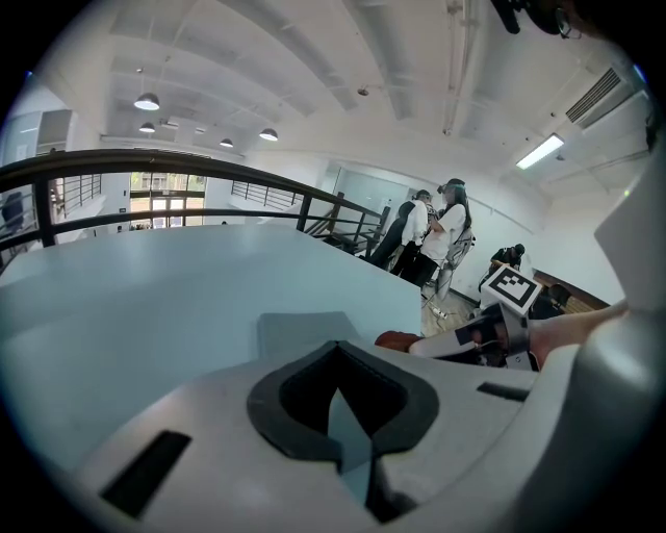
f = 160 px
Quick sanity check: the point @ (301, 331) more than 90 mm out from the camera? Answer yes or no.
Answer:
Yes
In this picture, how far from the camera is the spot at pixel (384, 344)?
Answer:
Roughly 183 mm
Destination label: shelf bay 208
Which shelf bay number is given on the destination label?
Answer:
The label gives shelf bay 208.
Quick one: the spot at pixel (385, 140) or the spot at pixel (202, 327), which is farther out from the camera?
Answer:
The spot at pixel (385, 140)
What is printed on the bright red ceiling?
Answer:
The ceiling is white, not red.
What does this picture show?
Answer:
It shows a wide-angle view from a gripper over a pale table in a bright white room with people in the background.
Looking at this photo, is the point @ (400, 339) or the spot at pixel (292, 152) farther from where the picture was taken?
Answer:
The spot at pixel (292, 152)
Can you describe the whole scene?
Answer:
A gripper with dark-edged jaws is held over a pale table beside a dark railing. Behind it, several people stand or sit in a bright room with white walls and a white ceiling. Another device carrying a black-and-white square marker is at the right, next to someone's arm.
